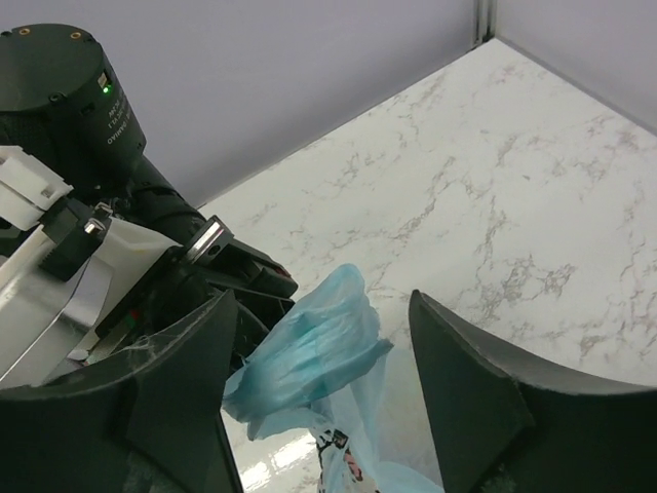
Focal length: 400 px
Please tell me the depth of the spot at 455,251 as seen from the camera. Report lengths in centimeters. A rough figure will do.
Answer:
55
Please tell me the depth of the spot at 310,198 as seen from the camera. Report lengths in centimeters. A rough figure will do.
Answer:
67
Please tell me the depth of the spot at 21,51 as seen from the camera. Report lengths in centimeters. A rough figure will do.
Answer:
16
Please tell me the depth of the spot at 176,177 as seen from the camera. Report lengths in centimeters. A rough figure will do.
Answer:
74
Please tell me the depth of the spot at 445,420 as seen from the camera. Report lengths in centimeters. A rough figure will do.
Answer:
11
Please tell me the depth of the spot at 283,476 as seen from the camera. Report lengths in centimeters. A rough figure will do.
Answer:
47
